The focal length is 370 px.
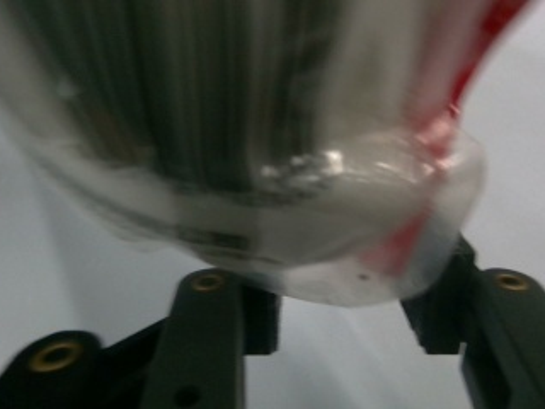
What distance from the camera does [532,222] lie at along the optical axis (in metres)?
0.154

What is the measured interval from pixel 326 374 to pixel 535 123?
0.571 feet

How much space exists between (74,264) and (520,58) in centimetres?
28.7

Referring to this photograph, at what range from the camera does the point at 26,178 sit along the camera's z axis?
0.734ft

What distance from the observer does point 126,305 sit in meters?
0.163

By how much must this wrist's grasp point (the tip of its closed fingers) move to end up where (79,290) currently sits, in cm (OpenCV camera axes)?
(-10.4, 3.2, 6.1)

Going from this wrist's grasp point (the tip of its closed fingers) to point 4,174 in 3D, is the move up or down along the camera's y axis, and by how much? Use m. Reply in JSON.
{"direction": "up", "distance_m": 0.024}

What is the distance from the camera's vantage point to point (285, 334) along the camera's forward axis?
0.470 feet

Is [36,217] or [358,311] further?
[36,217]

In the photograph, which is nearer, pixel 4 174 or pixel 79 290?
pixel 79 290

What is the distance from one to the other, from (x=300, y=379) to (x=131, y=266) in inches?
3.60

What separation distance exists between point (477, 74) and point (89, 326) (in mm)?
248

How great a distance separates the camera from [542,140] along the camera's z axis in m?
0.182

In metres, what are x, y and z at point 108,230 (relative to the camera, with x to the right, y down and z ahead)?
(-0.080, 0.013, 0.190)

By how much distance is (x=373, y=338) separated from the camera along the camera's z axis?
0.448ft

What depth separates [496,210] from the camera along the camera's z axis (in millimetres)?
161

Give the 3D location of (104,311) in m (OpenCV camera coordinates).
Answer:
(-0.070, 0.045, 0.163)

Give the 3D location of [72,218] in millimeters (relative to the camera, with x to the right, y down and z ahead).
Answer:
(-101, 7, 199)

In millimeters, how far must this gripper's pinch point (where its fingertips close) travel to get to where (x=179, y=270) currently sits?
87

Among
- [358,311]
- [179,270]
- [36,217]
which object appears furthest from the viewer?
[36,217]

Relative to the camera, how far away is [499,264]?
0.144m

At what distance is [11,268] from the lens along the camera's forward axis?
7.31 inches

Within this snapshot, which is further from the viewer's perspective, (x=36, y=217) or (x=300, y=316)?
(x=36, y=217)

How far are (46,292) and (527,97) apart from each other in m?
0.271

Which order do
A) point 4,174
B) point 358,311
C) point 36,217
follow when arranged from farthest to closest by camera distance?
point 4,174 > point 36,217 > point 358,311
